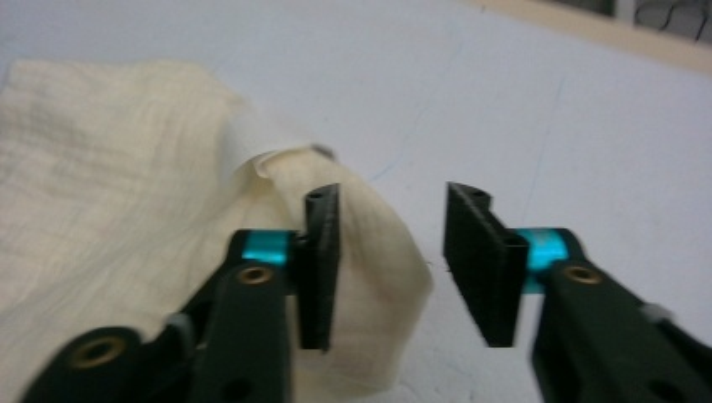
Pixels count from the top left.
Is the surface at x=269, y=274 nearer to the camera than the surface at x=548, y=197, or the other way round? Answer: surface at x=269, y=274
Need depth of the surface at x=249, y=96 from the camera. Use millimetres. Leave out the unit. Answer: 224
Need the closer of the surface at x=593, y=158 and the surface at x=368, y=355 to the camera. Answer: surface at x=368, y=355
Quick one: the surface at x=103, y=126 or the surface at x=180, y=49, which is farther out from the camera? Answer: surface at x=180, y=49
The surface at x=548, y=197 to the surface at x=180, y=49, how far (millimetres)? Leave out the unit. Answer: 248
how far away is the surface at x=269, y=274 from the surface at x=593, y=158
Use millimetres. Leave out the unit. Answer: 207
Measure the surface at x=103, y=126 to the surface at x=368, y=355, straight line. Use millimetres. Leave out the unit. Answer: 167
